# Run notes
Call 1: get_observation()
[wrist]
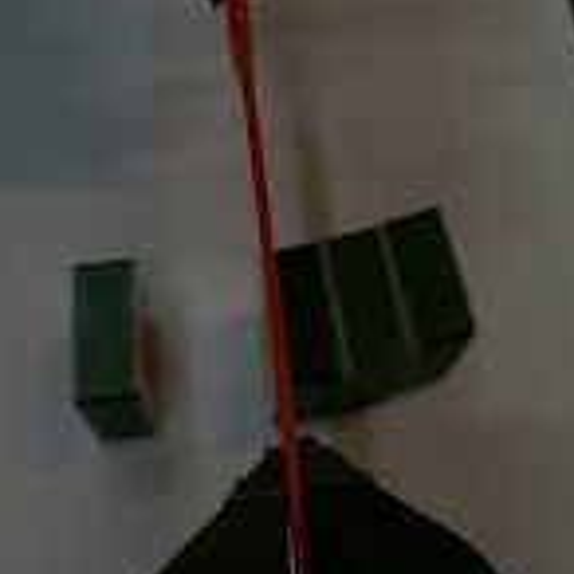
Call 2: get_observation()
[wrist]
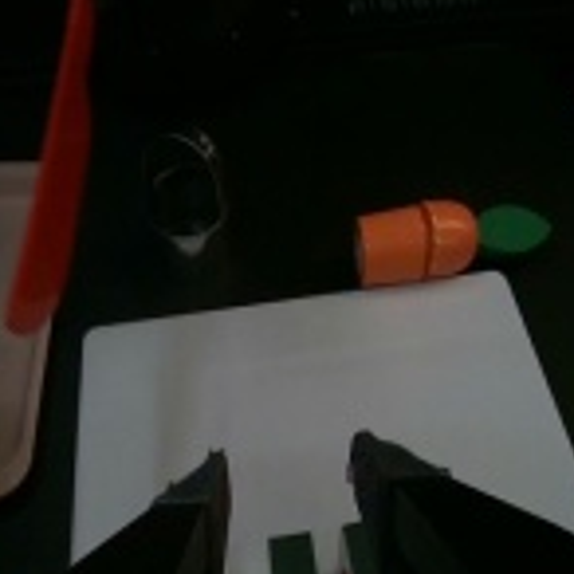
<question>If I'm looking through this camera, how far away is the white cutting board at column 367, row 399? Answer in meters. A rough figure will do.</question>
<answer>0.34</answer>
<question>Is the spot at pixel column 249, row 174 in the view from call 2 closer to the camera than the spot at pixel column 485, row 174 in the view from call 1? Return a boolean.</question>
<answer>False</answer>
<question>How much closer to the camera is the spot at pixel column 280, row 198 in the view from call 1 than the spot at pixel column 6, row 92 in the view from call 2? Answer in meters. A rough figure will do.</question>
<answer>0.26</answer>
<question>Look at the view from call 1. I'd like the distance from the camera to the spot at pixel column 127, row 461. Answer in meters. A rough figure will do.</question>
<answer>0.21</answer>
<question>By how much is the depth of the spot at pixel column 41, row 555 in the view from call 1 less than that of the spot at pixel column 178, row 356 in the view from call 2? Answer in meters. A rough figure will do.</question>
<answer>0.16</answer>
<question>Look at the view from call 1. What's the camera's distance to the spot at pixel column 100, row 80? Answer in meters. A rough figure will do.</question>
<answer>0.26</answer>
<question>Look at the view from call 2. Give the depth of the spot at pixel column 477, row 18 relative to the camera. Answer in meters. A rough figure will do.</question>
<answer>0.54</answer>
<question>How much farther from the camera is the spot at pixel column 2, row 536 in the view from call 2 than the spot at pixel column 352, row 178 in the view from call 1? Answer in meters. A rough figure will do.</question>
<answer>0.05</answer>
